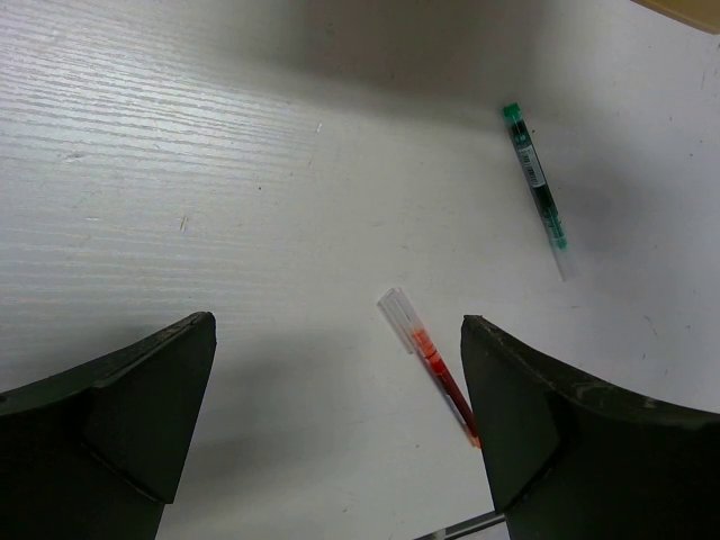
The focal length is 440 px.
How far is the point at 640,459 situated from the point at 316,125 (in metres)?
0.204

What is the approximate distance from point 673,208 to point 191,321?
17.77 inches

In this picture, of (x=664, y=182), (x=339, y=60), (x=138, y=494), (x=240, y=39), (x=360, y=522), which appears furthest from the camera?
(x=664, y=182)

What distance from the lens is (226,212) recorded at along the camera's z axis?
0.683 ft

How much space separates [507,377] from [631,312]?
0.362 m

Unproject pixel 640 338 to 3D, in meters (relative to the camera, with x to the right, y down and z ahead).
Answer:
(0.269, 0.059, 0.407)

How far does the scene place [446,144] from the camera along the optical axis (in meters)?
0.268

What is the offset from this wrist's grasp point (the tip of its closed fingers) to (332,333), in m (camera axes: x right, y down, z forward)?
(-0.005, 0.016, 0.095)

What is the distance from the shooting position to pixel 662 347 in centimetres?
43.0

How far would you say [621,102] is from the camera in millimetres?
350

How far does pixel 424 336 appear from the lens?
274 mm

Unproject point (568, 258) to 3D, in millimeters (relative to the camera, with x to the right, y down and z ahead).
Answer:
(168, -12, 339)

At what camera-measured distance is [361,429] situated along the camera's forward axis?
262 millimetres

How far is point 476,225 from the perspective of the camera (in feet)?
0.943

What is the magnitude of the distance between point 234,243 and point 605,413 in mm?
177

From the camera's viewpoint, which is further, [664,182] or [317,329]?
[664,182]

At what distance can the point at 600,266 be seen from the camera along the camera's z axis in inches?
14.23

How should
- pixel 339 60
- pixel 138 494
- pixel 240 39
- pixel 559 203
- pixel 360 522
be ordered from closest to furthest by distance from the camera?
pixel 138 494, pixel 240 39, pixel 339 60, pixel 360 522, pixel 559 203

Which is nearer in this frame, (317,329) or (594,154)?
(317,329)

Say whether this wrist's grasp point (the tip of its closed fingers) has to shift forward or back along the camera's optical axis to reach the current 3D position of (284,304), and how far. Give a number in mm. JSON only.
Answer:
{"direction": "forward", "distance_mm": 79}

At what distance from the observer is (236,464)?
0.740ft

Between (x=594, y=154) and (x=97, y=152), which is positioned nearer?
(x=97, y=152)

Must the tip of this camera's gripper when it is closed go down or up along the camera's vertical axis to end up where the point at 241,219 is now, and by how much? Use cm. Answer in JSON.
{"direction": "up", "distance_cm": 4.3}

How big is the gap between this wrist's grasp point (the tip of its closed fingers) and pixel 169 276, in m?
0.093

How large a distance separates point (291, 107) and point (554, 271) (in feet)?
0.756

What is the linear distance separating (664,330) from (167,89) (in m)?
0.473

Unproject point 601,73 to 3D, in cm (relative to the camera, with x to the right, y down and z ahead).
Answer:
(19.1, -15.3, 33.4)
